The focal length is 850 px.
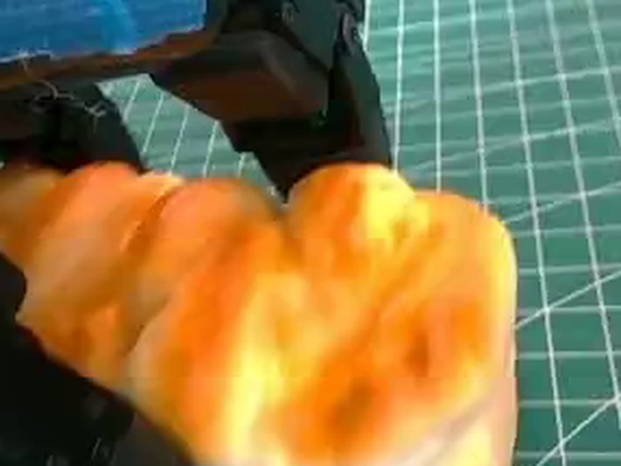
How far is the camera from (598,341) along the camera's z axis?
0.161 m

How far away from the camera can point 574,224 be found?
0.180 meters

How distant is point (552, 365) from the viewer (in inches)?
6.26

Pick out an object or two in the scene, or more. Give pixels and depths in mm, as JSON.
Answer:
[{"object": "bread", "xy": [305, 343], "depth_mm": 128}]

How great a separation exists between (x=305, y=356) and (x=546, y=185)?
0.083 metres

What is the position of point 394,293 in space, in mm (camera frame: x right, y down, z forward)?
(12, 9, 132)

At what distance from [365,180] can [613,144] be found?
7.9cm

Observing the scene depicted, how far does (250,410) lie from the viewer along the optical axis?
0.123 m

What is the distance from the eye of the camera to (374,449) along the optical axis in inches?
4.84

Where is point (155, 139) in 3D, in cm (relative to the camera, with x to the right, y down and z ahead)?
(-4.3, -2.6, 22.9)

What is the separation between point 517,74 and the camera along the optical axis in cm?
21.4

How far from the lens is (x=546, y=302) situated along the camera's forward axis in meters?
0.168

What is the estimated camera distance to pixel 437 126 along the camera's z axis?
0.683ft
